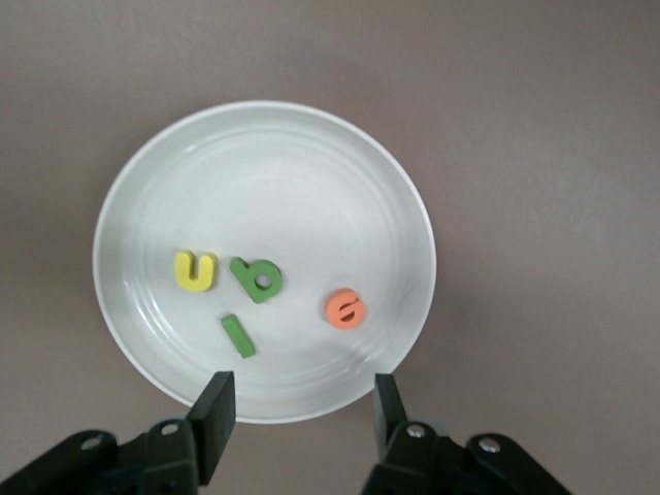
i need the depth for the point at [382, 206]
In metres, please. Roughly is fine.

About 0.24 m.

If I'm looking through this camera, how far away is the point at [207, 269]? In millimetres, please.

About 244 mm.

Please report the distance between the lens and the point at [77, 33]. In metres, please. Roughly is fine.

About 0.22 m.

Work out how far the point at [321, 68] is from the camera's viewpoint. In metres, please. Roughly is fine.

About 0.23 m.

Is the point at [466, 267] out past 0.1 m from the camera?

Yes.

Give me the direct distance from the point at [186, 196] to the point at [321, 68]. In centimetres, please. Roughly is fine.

About 11 cm.

